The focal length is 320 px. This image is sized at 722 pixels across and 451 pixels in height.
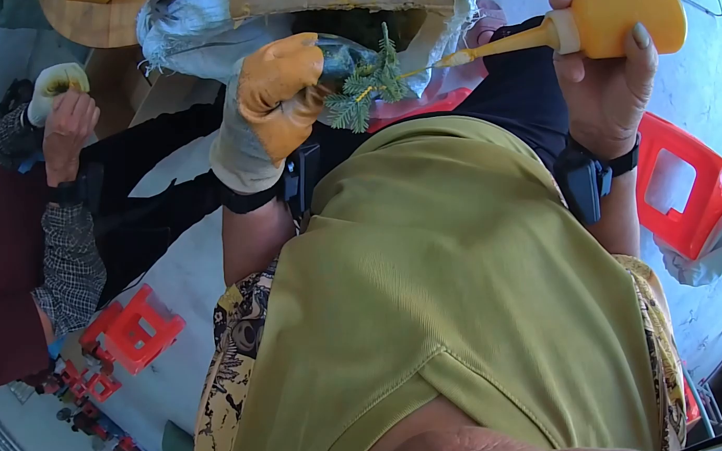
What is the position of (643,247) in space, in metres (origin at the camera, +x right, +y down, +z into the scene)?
(1.224, 0.133, 0.996)

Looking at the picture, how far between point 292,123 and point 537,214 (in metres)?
0.194

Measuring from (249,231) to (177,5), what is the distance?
0.285 meters

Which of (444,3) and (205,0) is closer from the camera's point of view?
(444,3)

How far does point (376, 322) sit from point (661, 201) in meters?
1.355

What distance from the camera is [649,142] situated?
696mm

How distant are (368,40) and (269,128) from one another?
0.436 m

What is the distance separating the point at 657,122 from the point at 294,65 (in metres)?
1.148

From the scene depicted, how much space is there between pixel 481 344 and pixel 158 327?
2.181 m

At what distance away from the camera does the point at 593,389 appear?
13.9 centimetres

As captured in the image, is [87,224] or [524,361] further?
[87,224]

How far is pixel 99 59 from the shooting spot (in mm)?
1248

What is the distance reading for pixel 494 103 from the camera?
444 mm

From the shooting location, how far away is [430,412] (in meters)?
0.146

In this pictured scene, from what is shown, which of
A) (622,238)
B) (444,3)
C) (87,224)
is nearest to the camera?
(444,3)

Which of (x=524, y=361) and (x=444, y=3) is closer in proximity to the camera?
(x=524, y=361)

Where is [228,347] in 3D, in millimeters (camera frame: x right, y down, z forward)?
(-105, 99, 229)

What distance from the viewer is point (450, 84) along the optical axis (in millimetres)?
911

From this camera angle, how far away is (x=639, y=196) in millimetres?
761

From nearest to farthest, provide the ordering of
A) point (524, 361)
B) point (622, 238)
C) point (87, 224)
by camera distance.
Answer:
1. point (524, 361)
2. point (622, 238)
3. point (87, 224)

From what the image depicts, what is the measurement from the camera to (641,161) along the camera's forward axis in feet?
2.443

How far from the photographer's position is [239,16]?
0.259 meters

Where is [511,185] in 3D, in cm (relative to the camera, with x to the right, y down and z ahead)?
(13.5, -3.4, 26.4)
